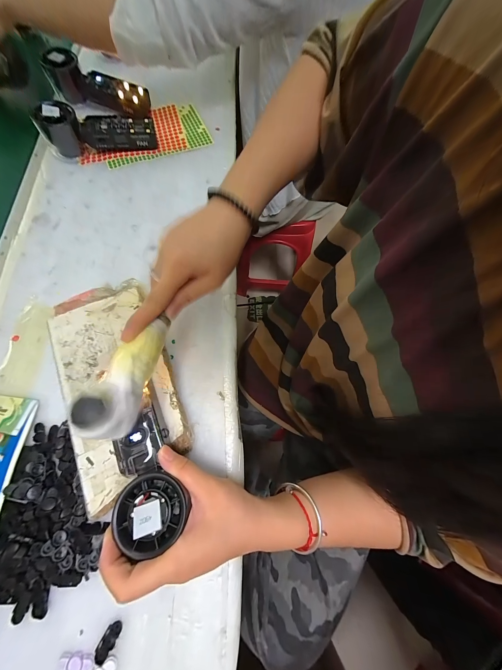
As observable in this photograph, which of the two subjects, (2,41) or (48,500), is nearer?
(48,500)

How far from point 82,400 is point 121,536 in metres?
0.12

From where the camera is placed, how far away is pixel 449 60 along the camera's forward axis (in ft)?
0.43

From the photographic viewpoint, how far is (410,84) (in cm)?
15.0

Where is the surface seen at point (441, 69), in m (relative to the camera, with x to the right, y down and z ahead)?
(0.113, -0.158, 0.135)

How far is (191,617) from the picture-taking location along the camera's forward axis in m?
0.21

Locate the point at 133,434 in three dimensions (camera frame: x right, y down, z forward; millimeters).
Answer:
(-110, 93, 213)

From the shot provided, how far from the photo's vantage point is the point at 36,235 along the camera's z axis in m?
0.33

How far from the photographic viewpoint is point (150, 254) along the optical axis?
33.2cm

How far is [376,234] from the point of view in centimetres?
18.6

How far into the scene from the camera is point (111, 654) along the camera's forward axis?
0.659 feet

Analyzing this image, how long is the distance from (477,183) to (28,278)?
1.533 ft

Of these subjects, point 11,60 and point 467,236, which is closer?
point 467,236

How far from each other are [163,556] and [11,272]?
0.39m

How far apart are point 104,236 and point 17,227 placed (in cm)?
13.6

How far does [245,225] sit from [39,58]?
0.51 m

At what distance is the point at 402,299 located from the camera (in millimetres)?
168

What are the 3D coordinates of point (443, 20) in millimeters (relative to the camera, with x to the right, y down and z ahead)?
(110, -180, 130)

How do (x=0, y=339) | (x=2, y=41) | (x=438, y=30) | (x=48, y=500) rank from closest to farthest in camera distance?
(x=438, y=30), (x=48, y=500), (x=0, y=339), (x=2, y=41)

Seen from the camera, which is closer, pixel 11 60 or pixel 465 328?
pixel 465 328

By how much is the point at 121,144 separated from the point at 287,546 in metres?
0.59

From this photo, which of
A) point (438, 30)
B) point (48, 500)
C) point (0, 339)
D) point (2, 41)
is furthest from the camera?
point (2, 41)

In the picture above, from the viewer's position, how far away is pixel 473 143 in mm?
126
